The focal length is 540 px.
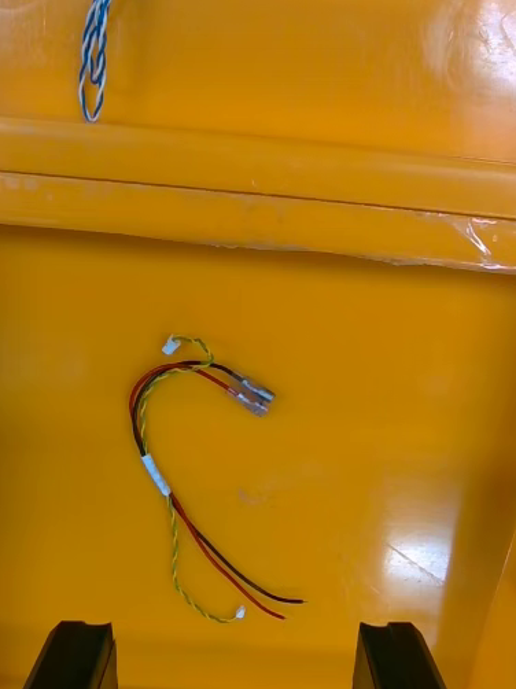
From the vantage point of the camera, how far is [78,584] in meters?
0.281

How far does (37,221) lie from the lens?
0.540ft

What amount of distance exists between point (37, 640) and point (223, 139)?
0.287 m

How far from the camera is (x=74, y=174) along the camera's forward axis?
0.528 feet

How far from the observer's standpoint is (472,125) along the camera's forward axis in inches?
8.73

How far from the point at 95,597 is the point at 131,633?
3.1 centimetres

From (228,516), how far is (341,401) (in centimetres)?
8.3

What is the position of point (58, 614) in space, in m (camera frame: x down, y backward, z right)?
(0.150, -0.287, -0.111)

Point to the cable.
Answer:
(157, 474)

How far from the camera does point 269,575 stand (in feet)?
0.924

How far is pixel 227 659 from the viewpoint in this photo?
0.976 ft

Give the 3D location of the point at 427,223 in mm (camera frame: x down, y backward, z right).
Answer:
(-36, -168, 51)

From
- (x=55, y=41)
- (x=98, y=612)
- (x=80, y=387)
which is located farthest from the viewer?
(x=98, y=612)

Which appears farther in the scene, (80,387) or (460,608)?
(460,608)

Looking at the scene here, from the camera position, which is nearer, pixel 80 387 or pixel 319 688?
pixel 80 387

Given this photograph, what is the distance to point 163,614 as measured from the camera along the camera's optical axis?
0.943 ft

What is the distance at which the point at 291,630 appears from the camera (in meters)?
0.293

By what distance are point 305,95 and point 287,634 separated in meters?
0.270
